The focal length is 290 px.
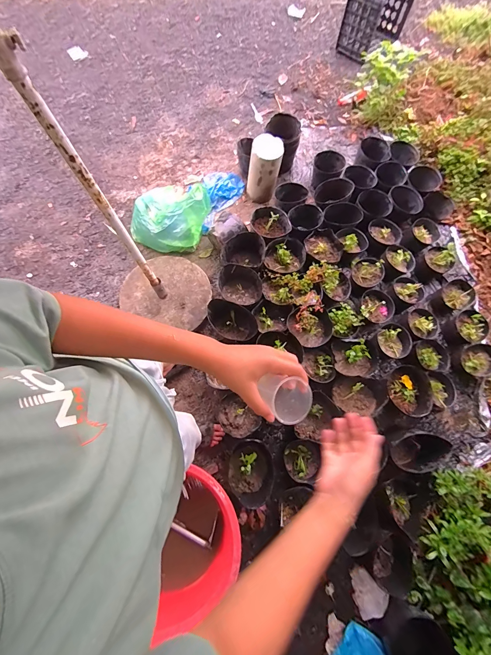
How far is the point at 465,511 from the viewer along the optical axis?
1.094 metres

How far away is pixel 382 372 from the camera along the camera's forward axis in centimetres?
131.2

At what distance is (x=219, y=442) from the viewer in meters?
1.182

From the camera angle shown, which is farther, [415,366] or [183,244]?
[183,244]

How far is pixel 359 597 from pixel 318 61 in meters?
2.973

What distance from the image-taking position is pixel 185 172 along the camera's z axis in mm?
1639

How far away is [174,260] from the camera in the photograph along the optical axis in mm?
1390

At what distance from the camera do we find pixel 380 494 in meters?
1.075

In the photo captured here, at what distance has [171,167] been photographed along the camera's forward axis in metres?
1.645

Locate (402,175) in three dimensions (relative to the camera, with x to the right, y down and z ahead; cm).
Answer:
(85.1, -82.5, 155.8)

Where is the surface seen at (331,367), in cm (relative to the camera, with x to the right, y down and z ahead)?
(36.7, 17.1, 122.8)

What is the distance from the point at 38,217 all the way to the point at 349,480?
1846mm

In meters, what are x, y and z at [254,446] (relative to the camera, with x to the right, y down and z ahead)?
(0.036, 0.475, 1.152)

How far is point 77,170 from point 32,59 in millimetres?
2041

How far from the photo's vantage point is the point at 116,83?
73.93 inches

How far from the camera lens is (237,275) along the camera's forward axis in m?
1.327

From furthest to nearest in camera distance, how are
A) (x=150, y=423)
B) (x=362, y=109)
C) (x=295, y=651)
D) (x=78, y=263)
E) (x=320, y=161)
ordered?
(x=362, y=109) > (x=320, y=161) > (x=78, y=263) > (x=295, y=651) > (x=150, y=423)

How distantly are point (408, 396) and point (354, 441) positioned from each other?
0.894m

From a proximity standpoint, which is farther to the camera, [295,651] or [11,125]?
[11,125]

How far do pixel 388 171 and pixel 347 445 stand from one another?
63.58 inches

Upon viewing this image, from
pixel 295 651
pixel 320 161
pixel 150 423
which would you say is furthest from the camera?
pixel 320 161

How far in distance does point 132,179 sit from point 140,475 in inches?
68.22

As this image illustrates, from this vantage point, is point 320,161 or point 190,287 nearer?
point 190,287
